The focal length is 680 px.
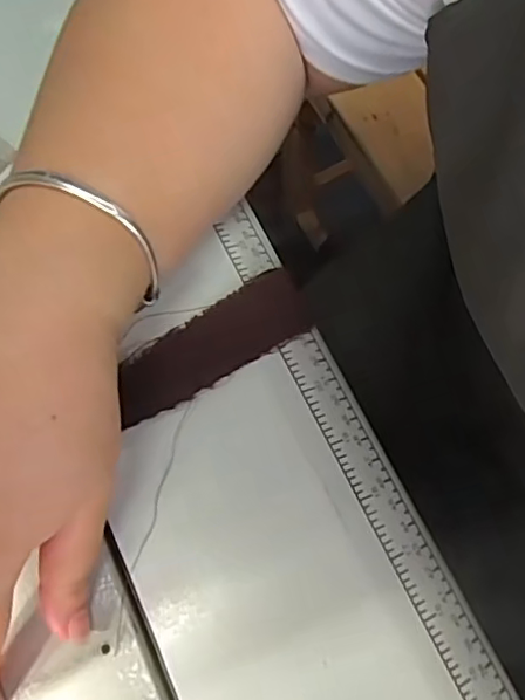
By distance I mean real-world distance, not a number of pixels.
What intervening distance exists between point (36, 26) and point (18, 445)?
0.250m

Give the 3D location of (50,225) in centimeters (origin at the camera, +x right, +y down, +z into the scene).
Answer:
(-7.0, -4.1, 22.6)

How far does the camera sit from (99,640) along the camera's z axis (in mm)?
256

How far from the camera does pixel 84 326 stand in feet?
0.744

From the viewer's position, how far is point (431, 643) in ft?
0.839

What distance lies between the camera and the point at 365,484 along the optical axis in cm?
28.0

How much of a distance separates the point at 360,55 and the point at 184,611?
24.3 centimetres

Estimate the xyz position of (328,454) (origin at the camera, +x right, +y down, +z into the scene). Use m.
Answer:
(0.027, 0.044, 0.279)

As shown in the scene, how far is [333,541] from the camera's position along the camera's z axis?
267 millimetres

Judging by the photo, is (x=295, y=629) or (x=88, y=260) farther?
(x=295, y=629)

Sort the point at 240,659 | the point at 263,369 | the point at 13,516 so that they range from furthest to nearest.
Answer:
the point at 263,369 > the point at 240,659 > the point at 13,516

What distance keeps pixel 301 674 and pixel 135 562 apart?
75mm

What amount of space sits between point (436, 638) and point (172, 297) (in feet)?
0.573

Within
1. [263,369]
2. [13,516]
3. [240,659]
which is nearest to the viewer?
[13,516]

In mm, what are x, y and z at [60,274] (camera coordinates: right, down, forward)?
(-66, -24, 223)

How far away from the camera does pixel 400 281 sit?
0.415m

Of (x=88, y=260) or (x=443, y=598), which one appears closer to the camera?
(x=88, y=260)

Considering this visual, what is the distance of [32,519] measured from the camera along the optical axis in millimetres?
216

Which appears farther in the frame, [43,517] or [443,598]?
[443,598]

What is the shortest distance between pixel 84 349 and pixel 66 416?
23 mm

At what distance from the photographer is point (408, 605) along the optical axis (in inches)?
10.24

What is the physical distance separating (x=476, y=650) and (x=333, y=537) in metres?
0.071

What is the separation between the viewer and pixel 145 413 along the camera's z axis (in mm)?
274
